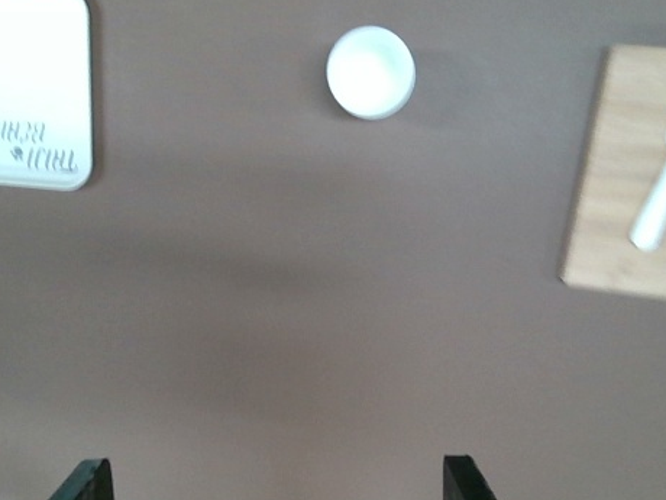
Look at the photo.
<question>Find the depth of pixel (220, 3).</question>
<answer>0.584m.</answer>
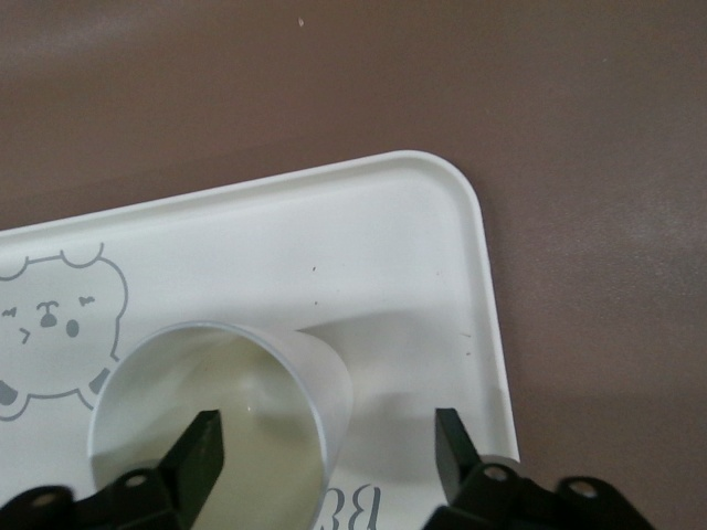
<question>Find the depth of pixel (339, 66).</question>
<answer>0.213m.</answer>
